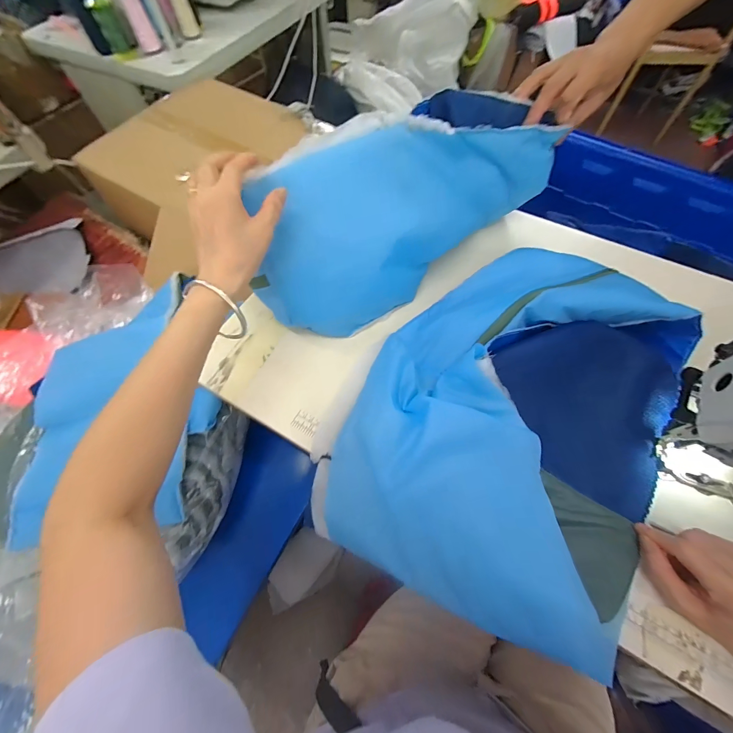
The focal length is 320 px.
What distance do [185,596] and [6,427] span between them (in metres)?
0.390

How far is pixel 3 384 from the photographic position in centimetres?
52.7

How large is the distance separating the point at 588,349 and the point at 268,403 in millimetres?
403

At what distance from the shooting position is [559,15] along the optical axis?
1156 mm

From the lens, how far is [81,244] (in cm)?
76.5

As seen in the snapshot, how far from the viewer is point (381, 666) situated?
40.8cm

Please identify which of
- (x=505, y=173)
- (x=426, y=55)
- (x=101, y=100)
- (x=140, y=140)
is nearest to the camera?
(x=505, y=173)

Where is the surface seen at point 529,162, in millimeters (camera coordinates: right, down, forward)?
(234, -293, 458)

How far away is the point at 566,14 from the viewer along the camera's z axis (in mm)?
1159

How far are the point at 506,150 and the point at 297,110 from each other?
520 millimetres

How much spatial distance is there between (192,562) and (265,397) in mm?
302

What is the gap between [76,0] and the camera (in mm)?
742

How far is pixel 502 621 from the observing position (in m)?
0.272

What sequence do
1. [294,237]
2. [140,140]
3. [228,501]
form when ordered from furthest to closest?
[140,140] > [228,501] > [294,237]

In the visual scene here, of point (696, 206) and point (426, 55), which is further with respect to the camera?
point (426, 55)

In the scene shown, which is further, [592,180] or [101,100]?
[101,100]

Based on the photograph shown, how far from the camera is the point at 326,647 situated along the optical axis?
0.864 m

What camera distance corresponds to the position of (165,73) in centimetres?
80.0

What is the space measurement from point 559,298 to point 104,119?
1.425m

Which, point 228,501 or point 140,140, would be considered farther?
point 140,140

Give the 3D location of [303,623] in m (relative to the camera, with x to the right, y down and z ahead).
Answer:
(-0.175, 0.716, 0.890)

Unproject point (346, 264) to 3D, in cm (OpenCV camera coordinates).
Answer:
(-2.5, -12.6, 39.2)

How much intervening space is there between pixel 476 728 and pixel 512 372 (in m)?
0.407
